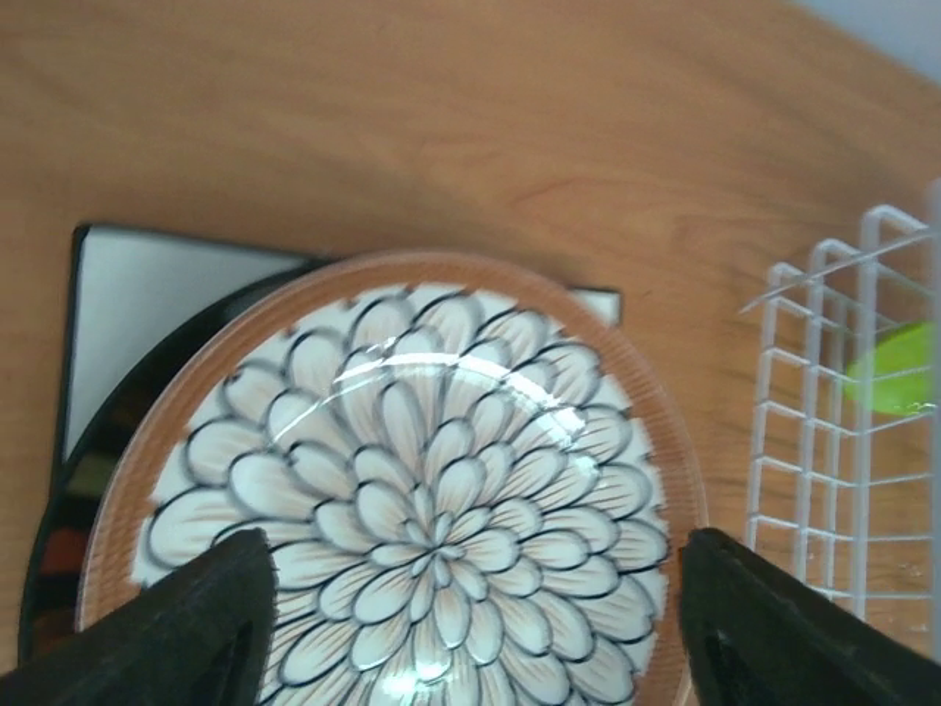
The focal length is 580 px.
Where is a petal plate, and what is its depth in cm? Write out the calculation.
Pixel: (427, 487)
Edge pixels: (112, 479), (699, 479)
Size in the image = 699 - 112 = 587 px
Real size ≈ 19.8 cm
Distance = focal length · real size / size in the image = 580 · 19.8 / 587 = 19.6 cm
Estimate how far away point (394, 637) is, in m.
0.197
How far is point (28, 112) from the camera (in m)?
0.195
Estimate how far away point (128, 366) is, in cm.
17.8
